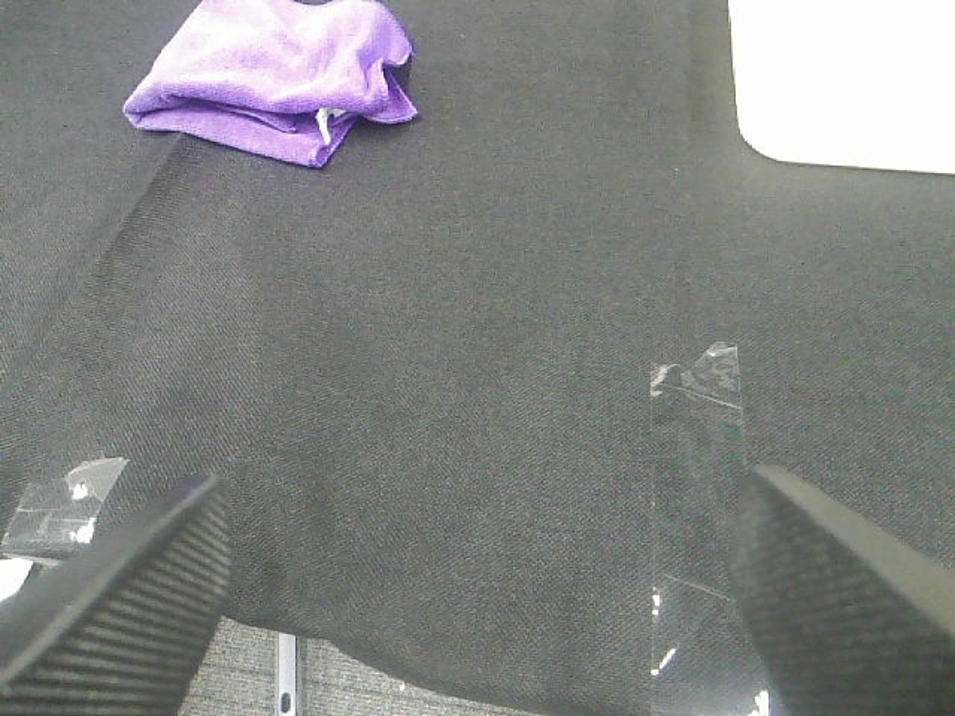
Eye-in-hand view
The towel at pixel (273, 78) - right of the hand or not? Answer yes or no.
no
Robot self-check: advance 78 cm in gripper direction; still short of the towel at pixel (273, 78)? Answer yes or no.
no
